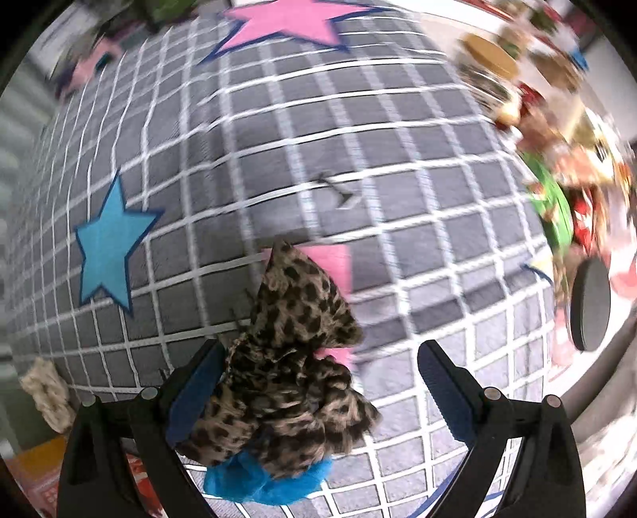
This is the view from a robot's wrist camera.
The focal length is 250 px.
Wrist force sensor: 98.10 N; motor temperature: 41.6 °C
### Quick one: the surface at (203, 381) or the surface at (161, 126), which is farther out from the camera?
The surface at (161, 126).

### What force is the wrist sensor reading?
98.10 N

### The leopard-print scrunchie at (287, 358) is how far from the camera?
Approx. 10.3 centimeters.

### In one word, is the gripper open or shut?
Open

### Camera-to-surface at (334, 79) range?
Approx. 15.2 centimeters.

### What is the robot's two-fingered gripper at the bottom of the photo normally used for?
Gripping and picking up objects

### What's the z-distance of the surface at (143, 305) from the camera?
Approx. 13.8 centimeters.

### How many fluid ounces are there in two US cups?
16 fluid ounces

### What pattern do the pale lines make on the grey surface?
A grid of squares

